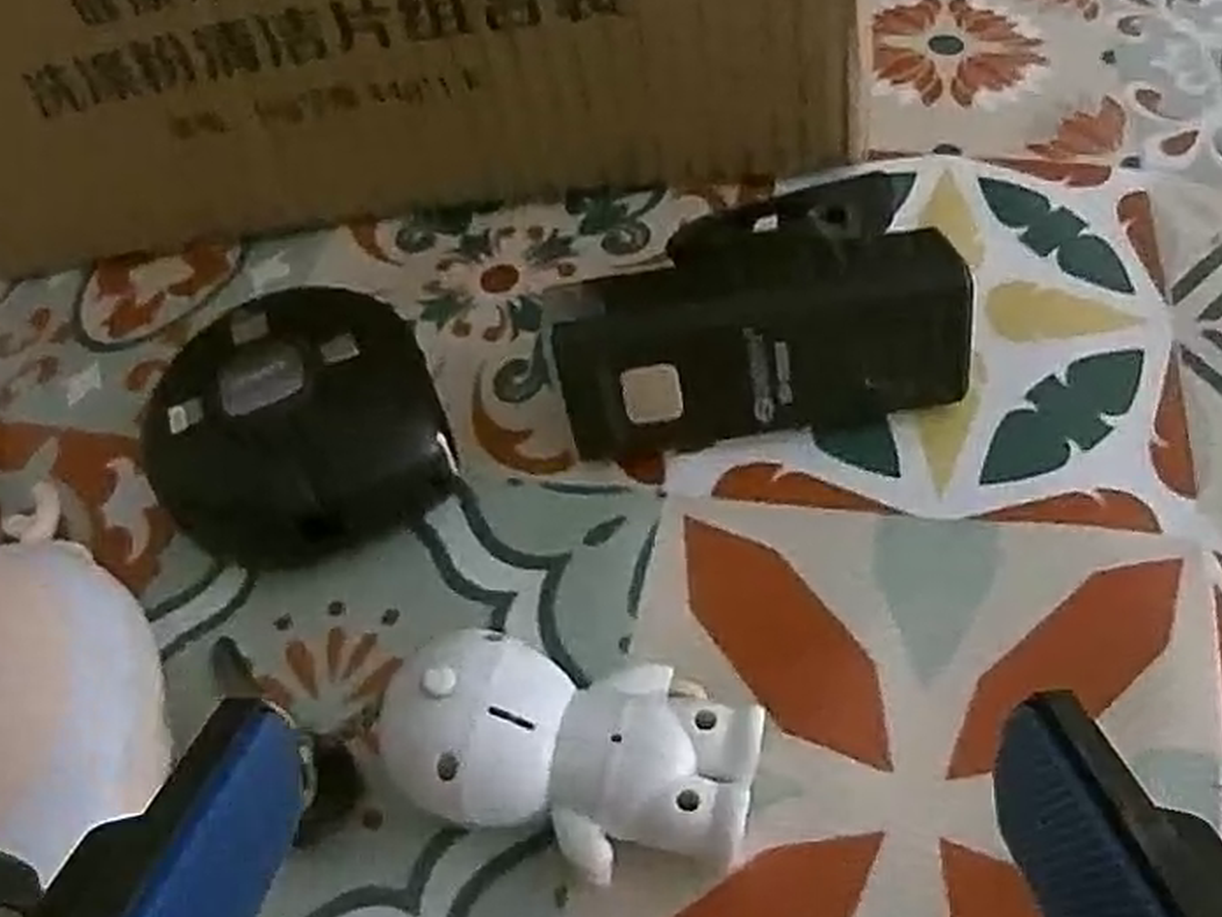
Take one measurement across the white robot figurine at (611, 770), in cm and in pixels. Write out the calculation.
Real span ≈ 5.0 cm
Endpoints: (376, 723), (749, 799)
Apparent span = √((749 − 376)² + (799 − 723)²) = 381 px
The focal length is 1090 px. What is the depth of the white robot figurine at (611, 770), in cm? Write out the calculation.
Distance from the camera = focal length × real span / apparent span = 1090 × 5.0 / 381 = 14.3 cm
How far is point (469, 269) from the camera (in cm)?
22.9
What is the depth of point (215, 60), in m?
0.203
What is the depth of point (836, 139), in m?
0.221
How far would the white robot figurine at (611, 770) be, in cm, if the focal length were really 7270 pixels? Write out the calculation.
Distance from the camera = focal length × real span / apparent span = 7270 × 5.0 / 381 = 95.4 cm
